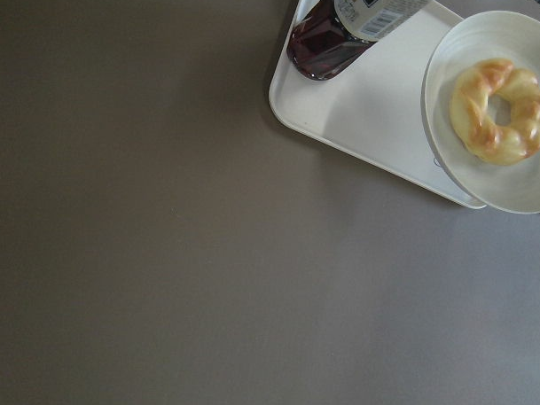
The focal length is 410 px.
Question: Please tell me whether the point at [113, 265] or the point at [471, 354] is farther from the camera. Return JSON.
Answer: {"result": "point at [471, 354]"}

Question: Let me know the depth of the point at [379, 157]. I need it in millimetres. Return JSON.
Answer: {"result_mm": 461}

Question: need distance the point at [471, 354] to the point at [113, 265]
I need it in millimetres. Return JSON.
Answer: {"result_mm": 415}

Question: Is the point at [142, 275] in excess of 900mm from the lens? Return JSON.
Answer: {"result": false}

